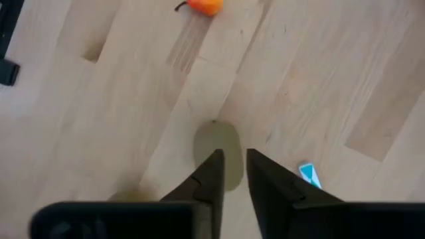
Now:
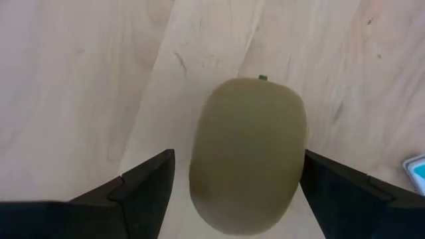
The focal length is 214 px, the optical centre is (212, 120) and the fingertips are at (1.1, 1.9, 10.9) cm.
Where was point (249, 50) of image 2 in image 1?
[225, 102]
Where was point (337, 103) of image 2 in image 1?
[268, 133]
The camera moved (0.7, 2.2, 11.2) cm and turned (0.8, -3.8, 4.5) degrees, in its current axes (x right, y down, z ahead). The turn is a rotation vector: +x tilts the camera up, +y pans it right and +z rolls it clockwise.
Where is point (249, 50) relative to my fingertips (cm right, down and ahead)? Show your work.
In image 1: (225, 102)
Lens distortion: small
Without the rotation = (225, 102) rotated by (-0.8, 3.8, -4.5) degrees = (238, 103)
Disparity in y = 103 - 50 = 53 px
Pixels from centre = 103 - 120 = -17 px
Depth = (focal length · move down - pixels from centre · move ahead) / disparity = (214 · 2.2 - (-17) · 11.2) / 53 = (470.8 - (-190.4)) / 53 = 661.2 / 53 = 12.5 cm
Right of the camera = (x - centre x) · depth / focal length = (249 - 212) · 12.5 / 214 = 2.2 cm
Down from the camera = (y - centre y) · depth / focal length = (50 - 120) · 12.5 / 214 = -4.1 cm
Offset = (right, down, depth) - fingertips = (2.2, -4.1, 12.5) - (1.1, 1.9, 10.9) = (1.1, -6.0, 1.6) cm
Would the fingertips close on that exact spot? no
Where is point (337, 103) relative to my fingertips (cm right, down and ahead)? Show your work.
In image 1: (268, 133)
Lens distortion: small
Without the rotation = (268, 133) rotated by (-0.8, 3.8, -4.5) degrees = (284, 131)
Disparity in x = 284 - 337 = -53 px
Pixels from centre = 284 - 212 = 72 px
Depth = (focal length · move right - pixels from centre · move ahead) / disparity = (214 · 0.7 - 72 · 11.2) / (-53) = (149.8 - 806.4) / (-53) = -656.6 / (-53) = 12.4 cm
Right of the camera = (x - centre x) · depth / focal length = (337 - 212) · 12.4 / 214 = 7.2 cm
Down from the camera = (y - centre y) · depth / focal length = (103 - 120) · 12.4 / 214 = -1.0 cm
Offset = (right, down, depth) - fingertips = (7.2, -1.0, 12.4) - (1.1, 1.9, 10.9) = (6.1, -2.9, 1.5) cm
Would the fingertips close on that exact spot? no
